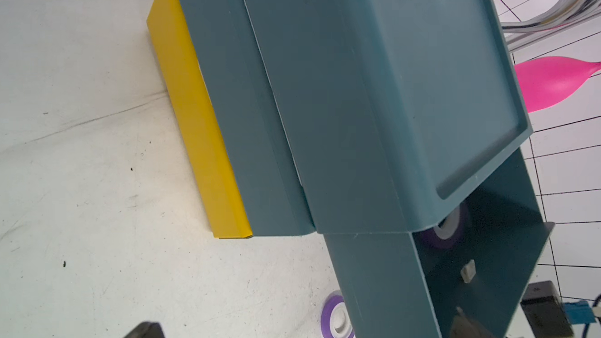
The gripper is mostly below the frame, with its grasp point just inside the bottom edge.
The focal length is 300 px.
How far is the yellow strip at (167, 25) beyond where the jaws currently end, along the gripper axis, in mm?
202

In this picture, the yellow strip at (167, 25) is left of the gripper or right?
left

